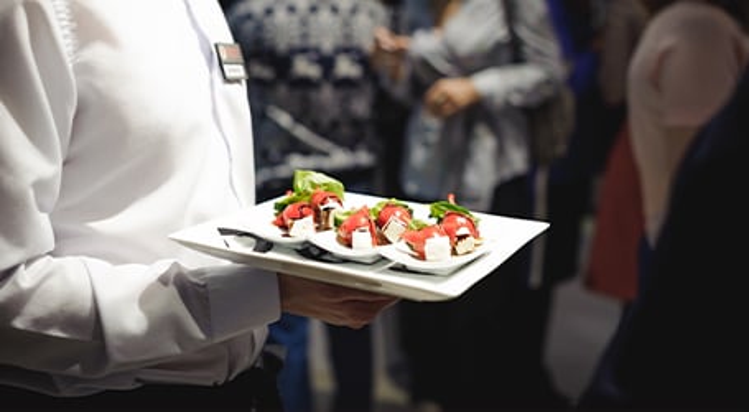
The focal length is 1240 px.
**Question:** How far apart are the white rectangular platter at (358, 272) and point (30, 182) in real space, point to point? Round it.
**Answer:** 0.3 meters.

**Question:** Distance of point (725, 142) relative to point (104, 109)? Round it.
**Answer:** 0.7 meters.

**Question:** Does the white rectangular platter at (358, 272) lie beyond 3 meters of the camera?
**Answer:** No.

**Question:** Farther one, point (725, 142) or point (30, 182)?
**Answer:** Point (725, 142).

